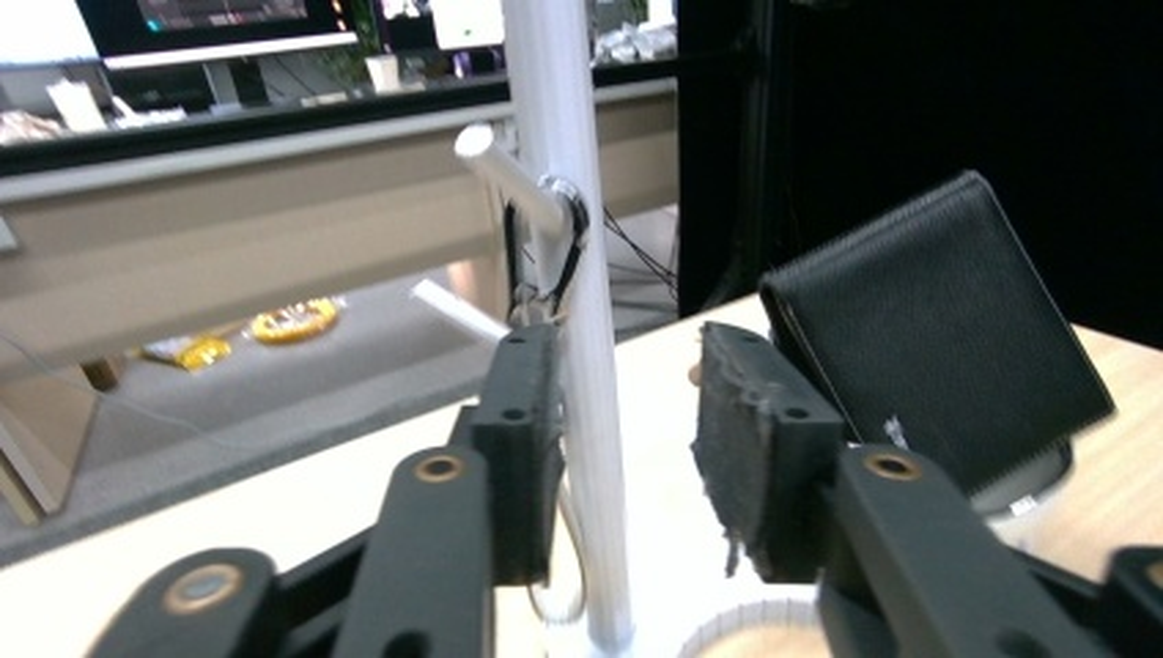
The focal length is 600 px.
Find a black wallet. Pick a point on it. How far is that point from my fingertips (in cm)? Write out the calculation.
Where the fingertips would meet: at (632, 368), depth ≈ 11.4 cm
Black wallet: at (917, 322), depth ≈ 23.5 cm
Ahead = object depth - fingertip depth = 23.5 - 11.4 = 12.1 cm
Right of the fingertips ≈ 12.4 cm
Down from the fingertips ≈ -1.0 cm
Distance = √(ahead² + right² + down²) = √(12.1² + 12.4² + (-1.0)²) = 17.4 cm
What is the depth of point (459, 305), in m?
0.181
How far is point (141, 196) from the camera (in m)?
1.226
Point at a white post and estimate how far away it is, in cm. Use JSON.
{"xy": [547, 34], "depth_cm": 14.2}
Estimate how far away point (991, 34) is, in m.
1.159
